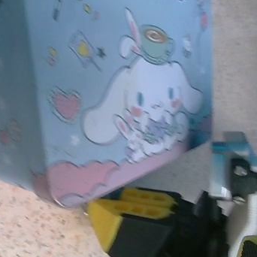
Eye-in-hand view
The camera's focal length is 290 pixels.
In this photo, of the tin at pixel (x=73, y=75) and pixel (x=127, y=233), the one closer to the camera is the tin at pixel (x=73, y=75).
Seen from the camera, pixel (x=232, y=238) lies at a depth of 204mm.
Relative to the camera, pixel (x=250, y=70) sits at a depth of 569mm.
